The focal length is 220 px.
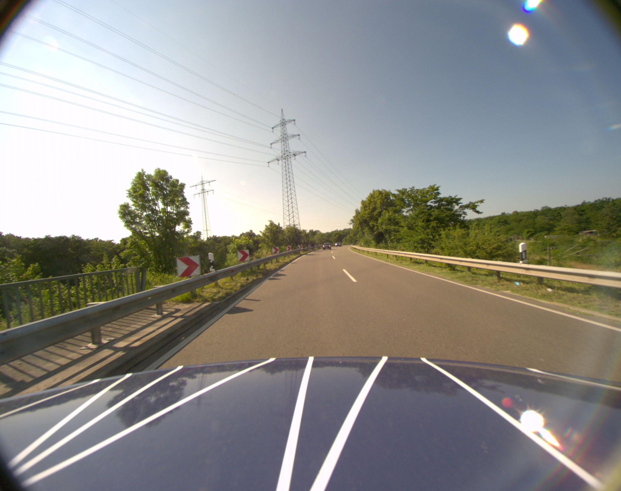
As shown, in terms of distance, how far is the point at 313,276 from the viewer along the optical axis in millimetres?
10355

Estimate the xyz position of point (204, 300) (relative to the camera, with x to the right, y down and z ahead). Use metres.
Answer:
(-3.04, 1.48, 6.21)

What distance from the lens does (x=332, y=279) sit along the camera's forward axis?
9.38 metres

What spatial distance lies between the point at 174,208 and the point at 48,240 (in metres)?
88.6

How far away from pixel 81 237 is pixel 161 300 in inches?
4065

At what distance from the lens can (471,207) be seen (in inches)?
847

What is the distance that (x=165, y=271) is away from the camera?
13.6 meters

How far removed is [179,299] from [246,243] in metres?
16.4

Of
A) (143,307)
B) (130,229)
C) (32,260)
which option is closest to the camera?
(143,307)

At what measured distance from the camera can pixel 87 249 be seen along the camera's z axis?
74.4 m

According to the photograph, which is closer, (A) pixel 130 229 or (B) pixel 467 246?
(A) pixel 130 229

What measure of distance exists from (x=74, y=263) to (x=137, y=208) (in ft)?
287

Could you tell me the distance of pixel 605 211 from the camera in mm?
65306

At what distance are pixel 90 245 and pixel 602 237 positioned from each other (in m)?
166

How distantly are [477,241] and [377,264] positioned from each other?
5.98 meters

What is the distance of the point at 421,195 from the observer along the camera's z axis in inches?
885

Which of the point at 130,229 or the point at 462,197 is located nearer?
the point at 130,229

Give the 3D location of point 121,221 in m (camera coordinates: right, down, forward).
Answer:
(-10.83, -1.49, 12.39)

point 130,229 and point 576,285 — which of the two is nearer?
point 576,285

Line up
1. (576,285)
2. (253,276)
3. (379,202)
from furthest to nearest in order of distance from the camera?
1. (379,202)
2. (253,276)
3. (576,285)

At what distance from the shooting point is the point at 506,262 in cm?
1266

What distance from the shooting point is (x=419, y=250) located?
17.7 m

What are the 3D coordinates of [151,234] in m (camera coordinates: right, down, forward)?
(-10.19, -0.86, 13.83)
